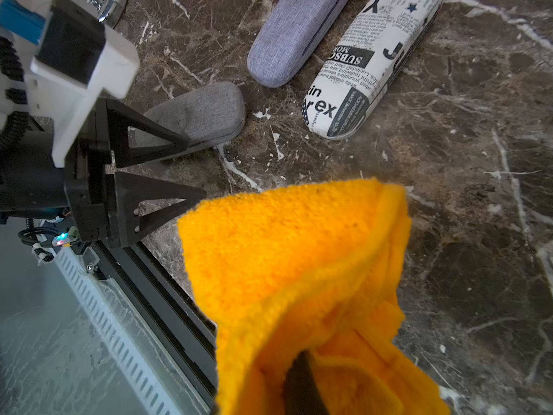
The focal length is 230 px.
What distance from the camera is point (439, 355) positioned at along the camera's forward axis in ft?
0.63

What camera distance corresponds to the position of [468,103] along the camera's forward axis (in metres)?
0.21

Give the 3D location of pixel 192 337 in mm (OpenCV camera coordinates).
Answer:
(-99, 141, 269)

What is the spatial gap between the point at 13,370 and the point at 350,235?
59.4 cm

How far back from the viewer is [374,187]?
9.2cm

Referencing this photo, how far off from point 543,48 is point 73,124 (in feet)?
1.18

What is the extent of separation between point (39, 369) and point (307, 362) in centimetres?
50.7

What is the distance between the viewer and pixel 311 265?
79 millimetres

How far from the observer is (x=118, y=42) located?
0.14m

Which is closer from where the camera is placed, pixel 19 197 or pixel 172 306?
pixel 19 197

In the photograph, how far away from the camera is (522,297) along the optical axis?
18.1 cm

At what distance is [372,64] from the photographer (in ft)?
0.66

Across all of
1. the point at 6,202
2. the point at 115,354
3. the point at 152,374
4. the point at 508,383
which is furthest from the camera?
the point at 115,354

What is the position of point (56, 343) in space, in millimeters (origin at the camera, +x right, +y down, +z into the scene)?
(-336, 193, 343)

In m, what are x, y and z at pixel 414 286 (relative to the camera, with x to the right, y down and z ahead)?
(0.118, 0.063, 0.204)

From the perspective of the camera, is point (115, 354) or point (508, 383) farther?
point (115, 354)

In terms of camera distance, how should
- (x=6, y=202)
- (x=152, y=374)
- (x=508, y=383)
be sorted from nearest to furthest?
(x=6, y=202) → (x=508, y=383) → (x=152, y=374)

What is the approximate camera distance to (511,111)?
0.20 meters

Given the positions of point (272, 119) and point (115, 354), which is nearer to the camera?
point (272, 119)

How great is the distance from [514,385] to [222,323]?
232mm

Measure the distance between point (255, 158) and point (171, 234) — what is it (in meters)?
0.14

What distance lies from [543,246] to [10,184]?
1.271 ft

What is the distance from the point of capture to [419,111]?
22.1 cm
